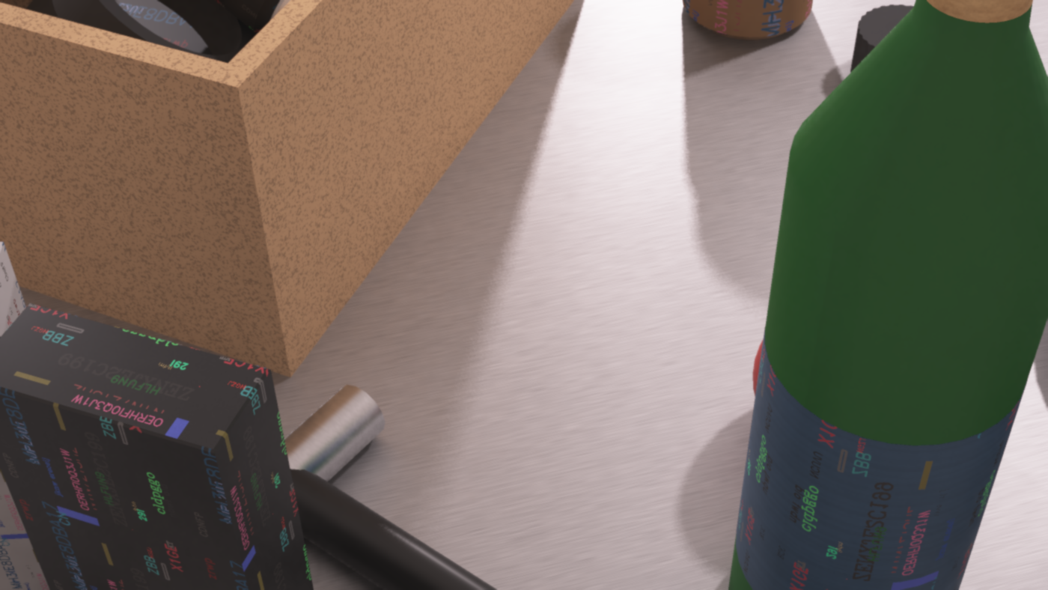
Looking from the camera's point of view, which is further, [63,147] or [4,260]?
[63,147]

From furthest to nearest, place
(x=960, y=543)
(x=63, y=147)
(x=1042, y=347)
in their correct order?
(x=1042, y=347), (x=63, y=147), (x=960, y=543)

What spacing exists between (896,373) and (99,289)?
42.4cm

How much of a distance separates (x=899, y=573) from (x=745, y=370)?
0.647 ft

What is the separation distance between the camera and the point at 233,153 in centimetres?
61.9

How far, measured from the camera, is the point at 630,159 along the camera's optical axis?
0.82 m

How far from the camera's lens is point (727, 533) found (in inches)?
25.25

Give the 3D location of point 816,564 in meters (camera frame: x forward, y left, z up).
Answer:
(0.530, -0.104, -0.096)

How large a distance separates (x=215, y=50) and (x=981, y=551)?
429 millimetres

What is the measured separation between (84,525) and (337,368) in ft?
0.71

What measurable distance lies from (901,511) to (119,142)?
364 millimetres

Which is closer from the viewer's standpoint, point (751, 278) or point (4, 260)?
point (4, 260)

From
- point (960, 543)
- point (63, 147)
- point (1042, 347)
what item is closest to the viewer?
point (960, 543)

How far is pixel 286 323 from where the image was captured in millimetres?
690

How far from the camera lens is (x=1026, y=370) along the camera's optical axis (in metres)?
0.47

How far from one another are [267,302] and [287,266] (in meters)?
0.02

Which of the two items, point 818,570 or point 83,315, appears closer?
point 818,570

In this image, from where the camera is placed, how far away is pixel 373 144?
723 millimetres

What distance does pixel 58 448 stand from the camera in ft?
1.58

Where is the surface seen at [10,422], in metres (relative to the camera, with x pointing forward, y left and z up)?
(0.482, 0.166, -0.041)

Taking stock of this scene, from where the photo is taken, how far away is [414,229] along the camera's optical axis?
78.5 cm

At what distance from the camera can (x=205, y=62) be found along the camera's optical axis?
604 mm

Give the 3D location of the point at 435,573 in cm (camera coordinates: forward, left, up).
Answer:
(59.8, 3.6, -11.2)
